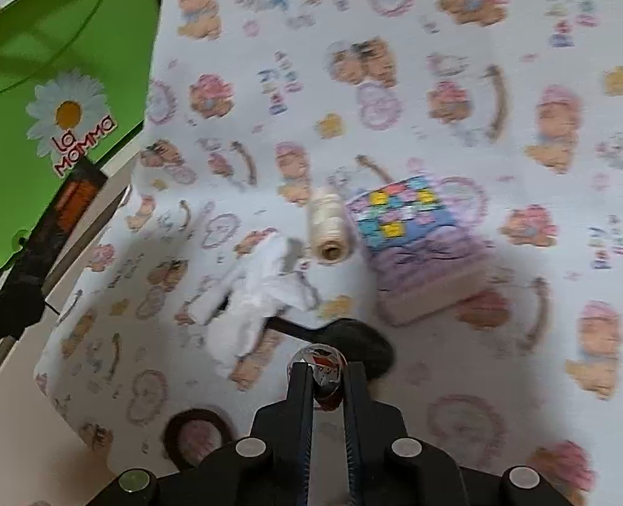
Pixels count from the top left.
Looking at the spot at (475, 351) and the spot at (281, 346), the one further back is the spot at (281, 346).
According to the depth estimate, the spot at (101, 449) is 6.9 in from the camera.
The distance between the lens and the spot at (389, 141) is 8.3 in.
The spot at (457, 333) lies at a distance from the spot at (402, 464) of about 4.0 in.
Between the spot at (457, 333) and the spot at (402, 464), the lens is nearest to the spot at (402, 464).
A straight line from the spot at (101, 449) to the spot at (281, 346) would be 5.0 in long.
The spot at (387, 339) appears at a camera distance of 6.7 in.
